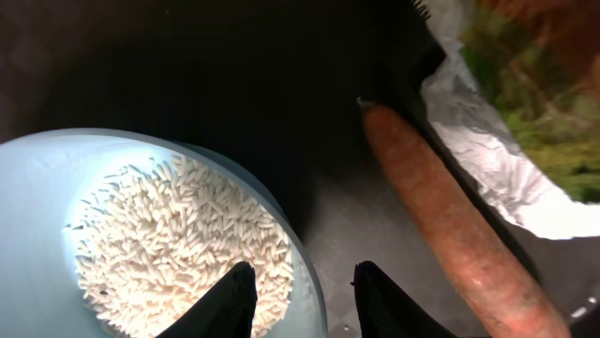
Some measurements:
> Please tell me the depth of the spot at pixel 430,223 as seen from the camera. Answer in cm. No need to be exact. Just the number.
11
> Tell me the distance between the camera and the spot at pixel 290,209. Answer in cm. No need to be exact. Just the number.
13
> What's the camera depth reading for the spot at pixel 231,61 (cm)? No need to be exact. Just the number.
11
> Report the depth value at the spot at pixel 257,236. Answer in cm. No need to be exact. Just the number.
12
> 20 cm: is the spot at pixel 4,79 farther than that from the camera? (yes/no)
No.
